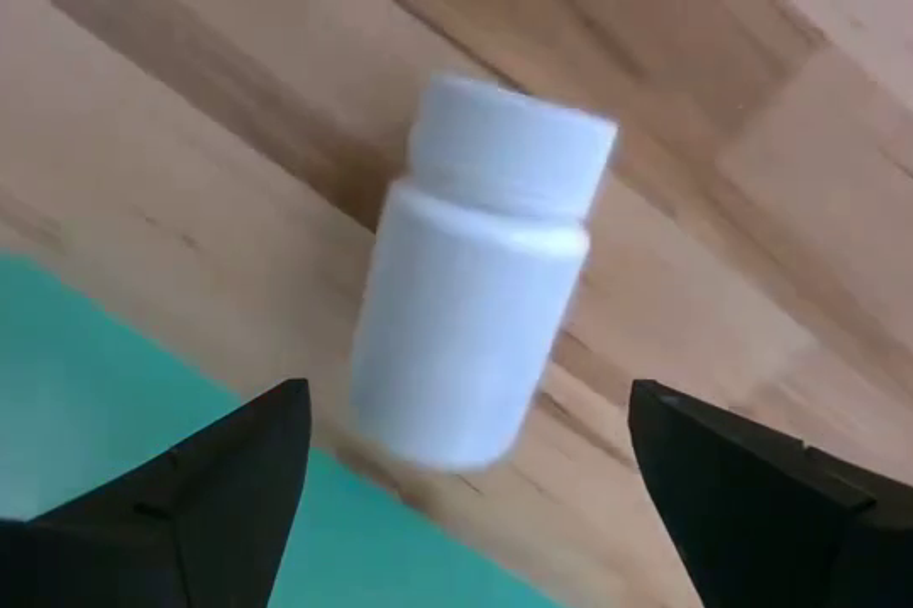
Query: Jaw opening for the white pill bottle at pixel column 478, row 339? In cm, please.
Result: The real-world width of the white pill bottle at pixel column 478, row 339 is close to 3.9 centimeters.
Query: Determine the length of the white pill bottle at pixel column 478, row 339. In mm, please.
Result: The estimated length of the white pill bottle at pixel column 478, row 339 is 73 millimeters.
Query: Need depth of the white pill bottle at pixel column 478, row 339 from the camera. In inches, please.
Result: The white pill bottle at pixel column 478, row 339 appears at a camera distance of 4.0 inches.
